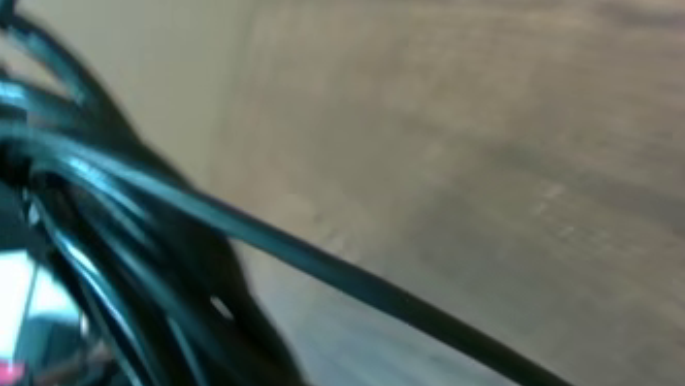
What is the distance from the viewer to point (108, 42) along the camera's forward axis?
0.87 m

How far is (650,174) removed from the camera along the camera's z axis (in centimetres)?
24.2

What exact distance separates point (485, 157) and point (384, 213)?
9.6 cm

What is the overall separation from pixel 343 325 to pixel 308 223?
0.12 meters

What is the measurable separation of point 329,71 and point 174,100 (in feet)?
1.33

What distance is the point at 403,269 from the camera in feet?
1.23

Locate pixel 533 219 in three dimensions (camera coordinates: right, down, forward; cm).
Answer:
(7.9, 1.2, 29.0)

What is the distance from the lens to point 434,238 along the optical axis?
1.173 ft

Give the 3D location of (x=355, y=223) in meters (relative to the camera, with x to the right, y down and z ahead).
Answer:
(0.008, 0.021, 0.448)

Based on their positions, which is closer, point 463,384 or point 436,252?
point 463,384

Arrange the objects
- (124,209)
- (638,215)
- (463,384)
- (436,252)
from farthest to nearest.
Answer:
(436,252) > (463,384) > (638,215) > (124,209)

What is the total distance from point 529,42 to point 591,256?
0.388 feet

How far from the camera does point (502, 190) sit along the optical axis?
31.5cm

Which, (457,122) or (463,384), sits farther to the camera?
(457,122)

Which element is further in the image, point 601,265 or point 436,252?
point 436,252

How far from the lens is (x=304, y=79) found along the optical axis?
0.64 meters

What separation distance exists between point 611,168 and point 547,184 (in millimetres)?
33

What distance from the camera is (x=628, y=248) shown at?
24.2 cm

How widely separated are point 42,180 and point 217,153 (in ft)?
2.67

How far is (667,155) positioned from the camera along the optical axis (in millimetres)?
238

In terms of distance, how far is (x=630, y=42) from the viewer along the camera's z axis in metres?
0.27

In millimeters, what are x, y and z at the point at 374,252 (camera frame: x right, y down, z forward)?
(19, 37, 415)

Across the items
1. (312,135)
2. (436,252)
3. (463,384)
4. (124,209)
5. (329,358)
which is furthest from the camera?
(312,135)
